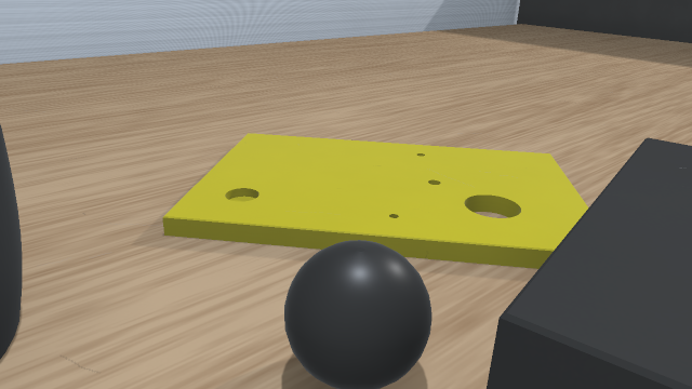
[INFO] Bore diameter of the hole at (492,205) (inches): 1
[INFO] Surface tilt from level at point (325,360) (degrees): 89
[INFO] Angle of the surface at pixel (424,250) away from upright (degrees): 0
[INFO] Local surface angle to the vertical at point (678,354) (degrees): 90
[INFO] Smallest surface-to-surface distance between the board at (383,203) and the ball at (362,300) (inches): 2
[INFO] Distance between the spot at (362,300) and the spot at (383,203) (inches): 5
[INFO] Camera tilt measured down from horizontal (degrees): 24
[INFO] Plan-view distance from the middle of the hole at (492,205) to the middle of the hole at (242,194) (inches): 4
